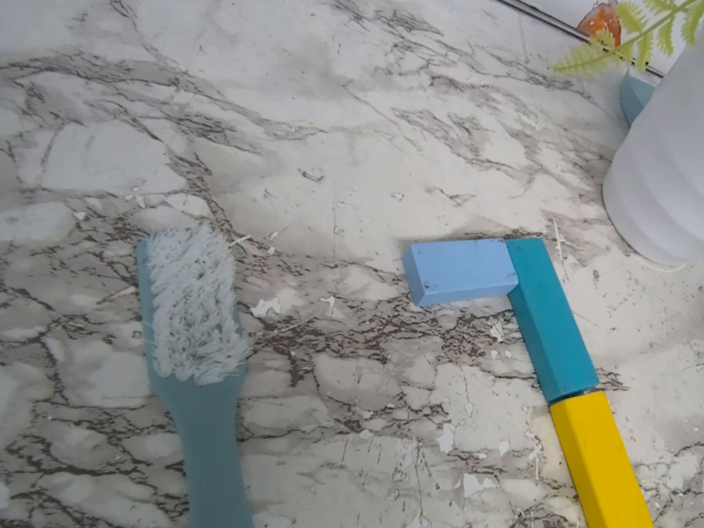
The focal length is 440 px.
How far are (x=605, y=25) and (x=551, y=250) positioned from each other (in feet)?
1.025

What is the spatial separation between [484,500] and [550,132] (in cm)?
26.2

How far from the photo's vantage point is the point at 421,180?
0.908 feet

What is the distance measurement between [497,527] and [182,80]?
268mm

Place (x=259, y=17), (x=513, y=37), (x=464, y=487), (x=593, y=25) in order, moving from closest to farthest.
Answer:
1. (x=464, y=487)
2. (x=259, y=17)
3. (x=513, y=37)
4. (x=593, y=25)

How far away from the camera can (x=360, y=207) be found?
257 mm

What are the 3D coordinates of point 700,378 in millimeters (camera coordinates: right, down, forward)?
(235, 71, 250)

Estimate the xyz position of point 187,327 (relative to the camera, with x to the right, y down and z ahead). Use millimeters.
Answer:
(-62, 25, 192)

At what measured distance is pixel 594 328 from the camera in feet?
0.825

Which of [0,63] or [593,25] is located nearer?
[0,63]

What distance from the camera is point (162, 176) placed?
0.241m

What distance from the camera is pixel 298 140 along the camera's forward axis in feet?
0.886

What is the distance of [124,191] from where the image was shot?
9.16 inches

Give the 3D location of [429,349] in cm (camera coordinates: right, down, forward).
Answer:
(4.1, 4.2, 22.3)

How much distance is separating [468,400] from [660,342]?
15.6 cm

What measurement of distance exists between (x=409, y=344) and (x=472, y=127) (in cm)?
16.6

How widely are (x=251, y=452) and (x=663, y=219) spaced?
273mm

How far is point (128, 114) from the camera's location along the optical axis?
9.98 inches

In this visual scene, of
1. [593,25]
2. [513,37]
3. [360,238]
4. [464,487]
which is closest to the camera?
[464,487]

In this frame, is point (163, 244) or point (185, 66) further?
point (185, 66)

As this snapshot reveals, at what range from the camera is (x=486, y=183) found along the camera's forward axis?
28.8 centimetres

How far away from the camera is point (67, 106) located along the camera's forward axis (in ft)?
0.815

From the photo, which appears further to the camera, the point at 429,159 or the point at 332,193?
the point at 429,159
